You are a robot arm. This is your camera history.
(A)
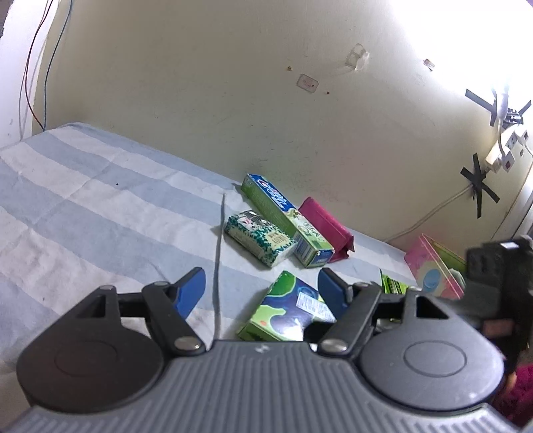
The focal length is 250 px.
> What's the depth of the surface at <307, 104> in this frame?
0.400 m.
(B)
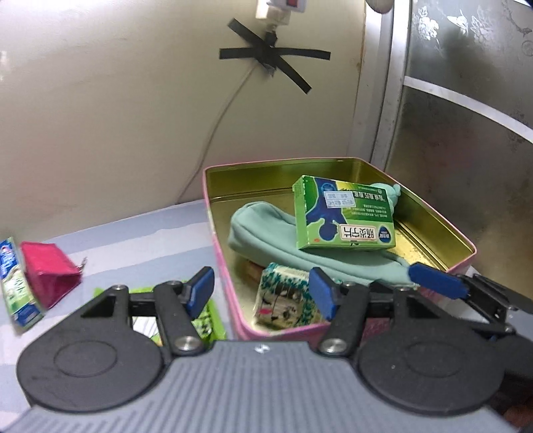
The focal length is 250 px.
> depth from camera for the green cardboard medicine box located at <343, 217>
0.269 m.
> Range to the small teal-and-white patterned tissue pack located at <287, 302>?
0.217 m.
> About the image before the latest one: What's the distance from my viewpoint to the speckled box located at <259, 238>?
0.284 m.
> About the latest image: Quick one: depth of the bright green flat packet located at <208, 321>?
0.212 m.
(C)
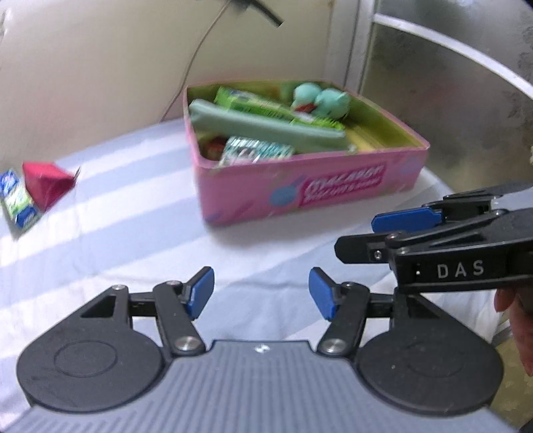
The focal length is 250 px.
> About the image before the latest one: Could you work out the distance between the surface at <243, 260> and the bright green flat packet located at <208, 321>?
0.112 m.
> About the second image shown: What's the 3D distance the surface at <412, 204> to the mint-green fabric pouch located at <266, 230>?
0.258 m.
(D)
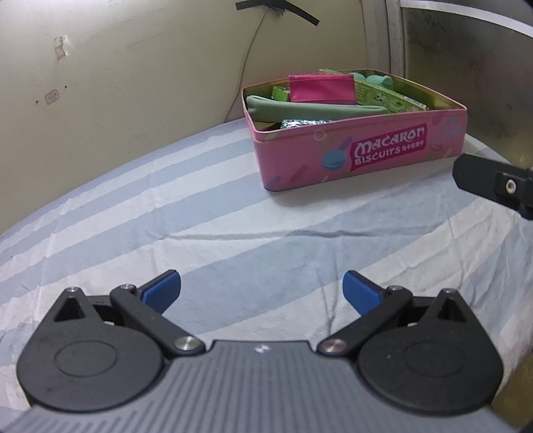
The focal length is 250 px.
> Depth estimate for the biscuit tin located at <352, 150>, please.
0.257 m.
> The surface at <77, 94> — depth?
0.359 m.
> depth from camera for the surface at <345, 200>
0.253 m.
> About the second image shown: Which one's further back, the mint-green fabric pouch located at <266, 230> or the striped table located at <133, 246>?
The striped table.
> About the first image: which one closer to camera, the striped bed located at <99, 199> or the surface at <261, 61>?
The striped bed located at <99, 199>.
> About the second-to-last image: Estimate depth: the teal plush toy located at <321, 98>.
0.408 m.
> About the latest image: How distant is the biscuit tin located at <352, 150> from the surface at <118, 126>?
0.458 m.
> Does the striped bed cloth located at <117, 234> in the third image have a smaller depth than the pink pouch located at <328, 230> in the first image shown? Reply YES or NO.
YES.
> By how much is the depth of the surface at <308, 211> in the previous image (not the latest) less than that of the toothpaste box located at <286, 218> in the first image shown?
0.075 m.
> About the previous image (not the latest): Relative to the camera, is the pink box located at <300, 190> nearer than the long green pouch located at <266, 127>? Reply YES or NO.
YES.
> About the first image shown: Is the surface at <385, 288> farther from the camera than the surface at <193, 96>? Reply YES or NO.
NO.
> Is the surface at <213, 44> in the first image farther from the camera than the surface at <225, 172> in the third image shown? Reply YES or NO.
YES.
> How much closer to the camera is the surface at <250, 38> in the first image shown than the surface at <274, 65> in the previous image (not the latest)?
0.150 m.
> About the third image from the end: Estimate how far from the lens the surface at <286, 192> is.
0.461 m.
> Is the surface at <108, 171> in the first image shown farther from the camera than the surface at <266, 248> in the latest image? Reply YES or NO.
YES.
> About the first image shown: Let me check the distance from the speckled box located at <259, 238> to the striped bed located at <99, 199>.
0.198 m.
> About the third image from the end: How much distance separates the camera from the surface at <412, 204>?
0.354 m.
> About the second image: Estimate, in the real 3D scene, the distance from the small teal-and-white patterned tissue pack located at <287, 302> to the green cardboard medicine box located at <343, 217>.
0.115 m.
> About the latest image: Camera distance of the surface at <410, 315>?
0.080 m.
